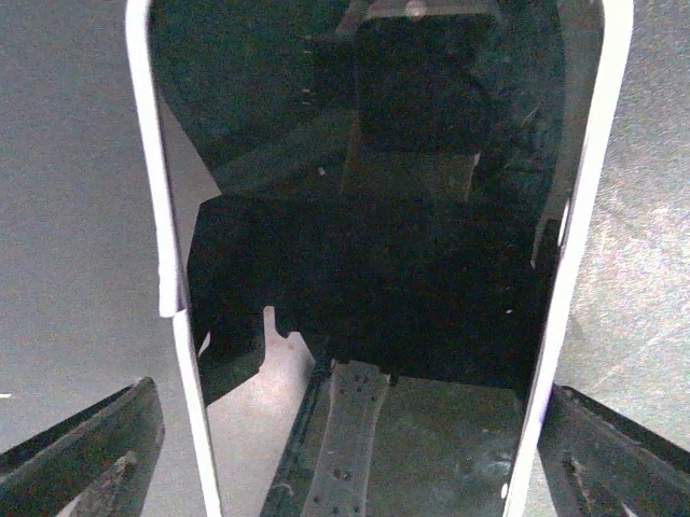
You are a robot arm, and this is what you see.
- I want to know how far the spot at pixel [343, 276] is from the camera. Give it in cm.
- 8.4 centimetres
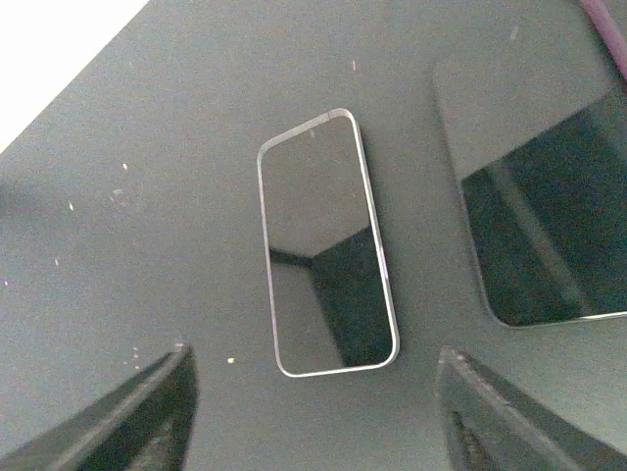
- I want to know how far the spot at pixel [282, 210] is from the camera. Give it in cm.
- 24.1 centimetres
